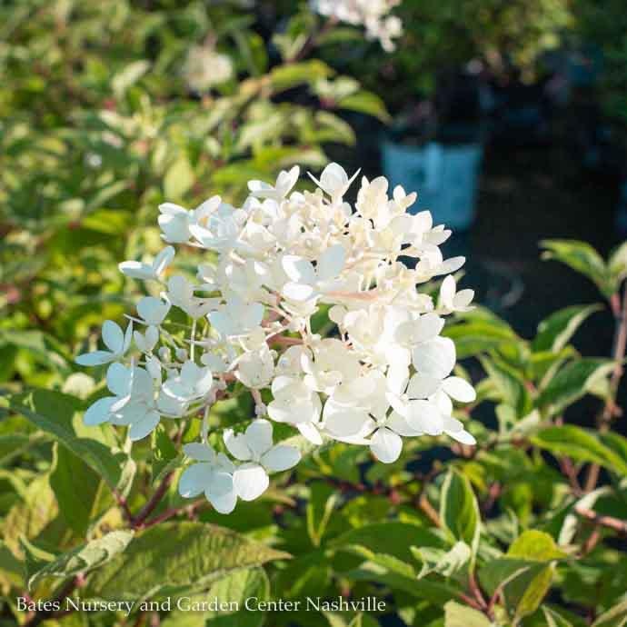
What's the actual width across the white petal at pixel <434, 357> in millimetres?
I'd estimate 16 millimetres.
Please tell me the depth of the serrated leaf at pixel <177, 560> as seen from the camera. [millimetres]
About 530 millimetres.
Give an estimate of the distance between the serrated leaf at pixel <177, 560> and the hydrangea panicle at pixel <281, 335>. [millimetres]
About 111 millimetres apart.
